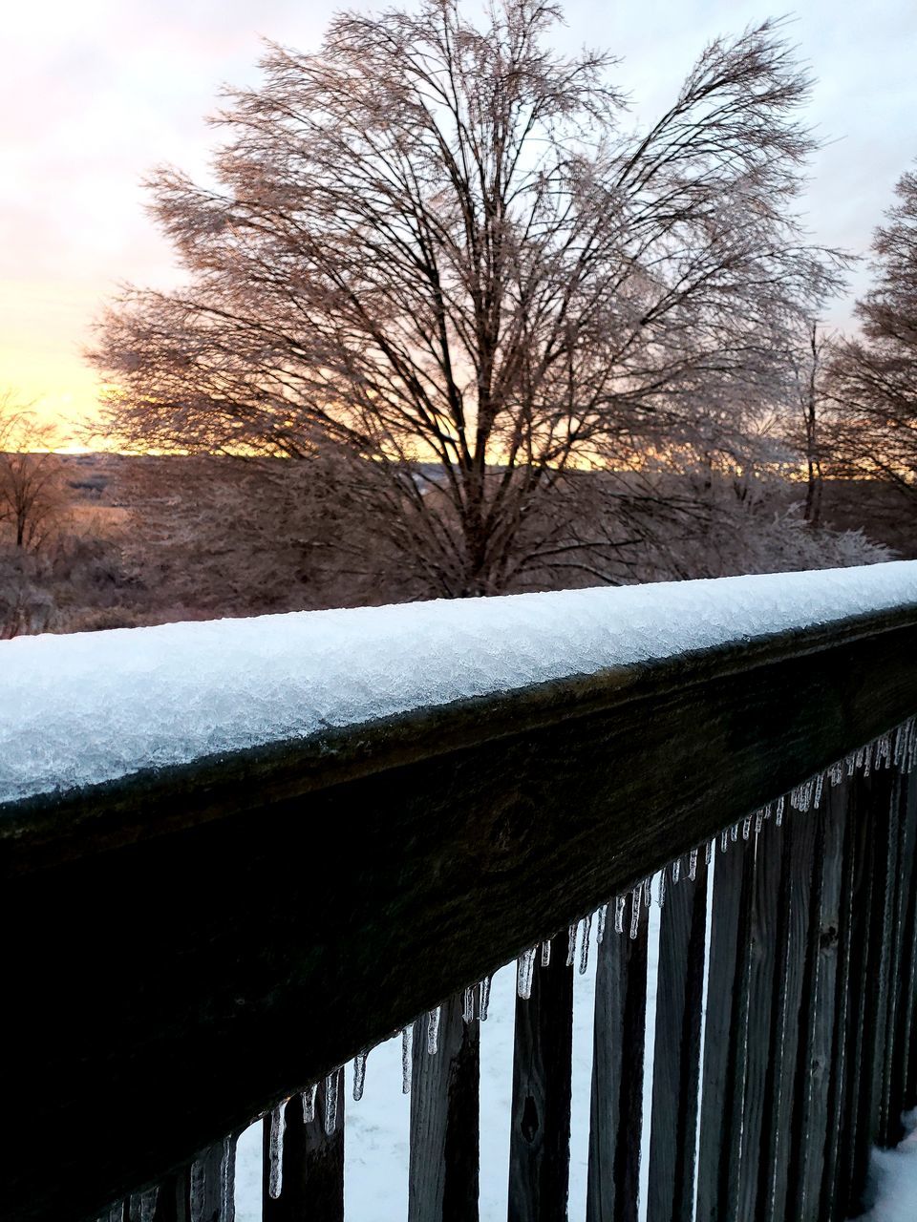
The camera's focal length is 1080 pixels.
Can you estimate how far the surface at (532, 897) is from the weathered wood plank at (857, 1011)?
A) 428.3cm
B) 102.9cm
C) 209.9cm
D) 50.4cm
B)
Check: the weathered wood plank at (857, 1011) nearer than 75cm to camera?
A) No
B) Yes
A)
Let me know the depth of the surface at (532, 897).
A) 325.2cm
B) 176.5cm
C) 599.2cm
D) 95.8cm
D)
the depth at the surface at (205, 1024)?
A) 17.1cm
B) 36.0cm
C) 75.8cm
C)
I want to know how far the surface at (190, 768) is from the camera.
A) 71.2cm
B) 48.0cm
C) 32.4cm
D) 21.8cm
A)
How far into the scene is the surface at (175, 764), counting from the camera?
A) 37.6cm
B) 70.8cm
B)
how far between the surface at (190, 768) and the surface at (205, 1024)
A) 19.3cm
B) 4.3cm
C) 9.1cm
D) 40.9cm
A)
